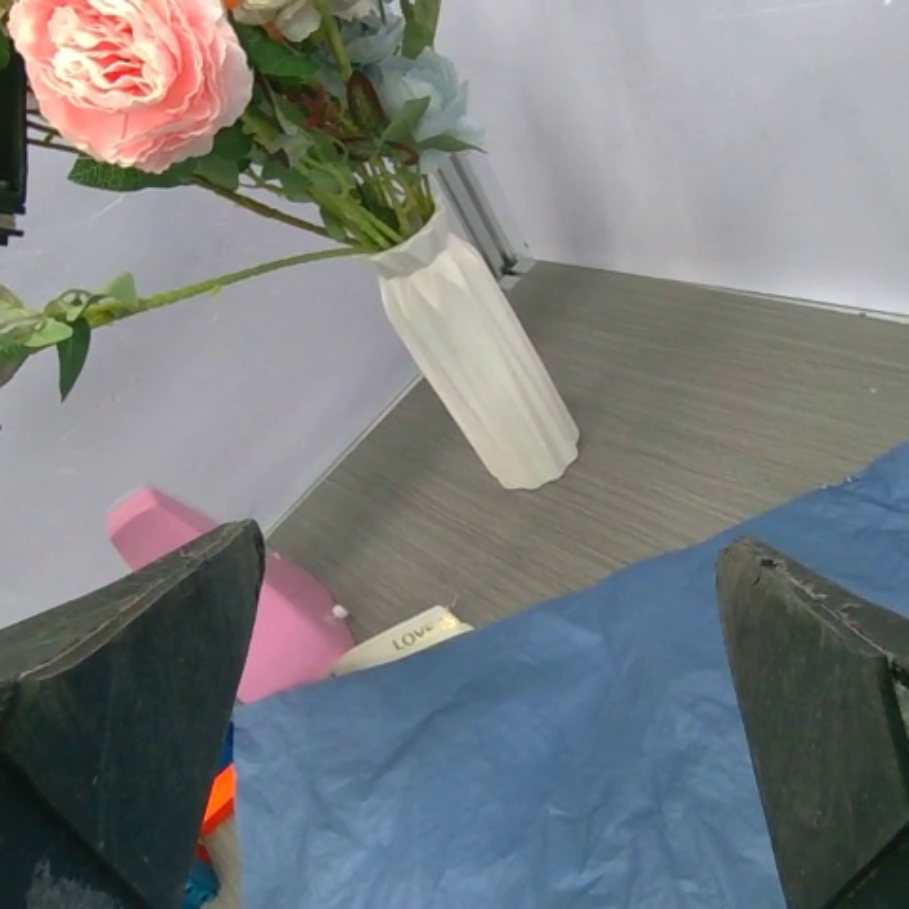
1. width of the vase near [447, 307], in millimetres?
79
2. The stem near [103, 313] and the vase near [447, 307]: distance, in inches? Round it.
10
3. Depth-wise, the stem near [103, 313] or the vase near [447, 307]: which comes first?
stem
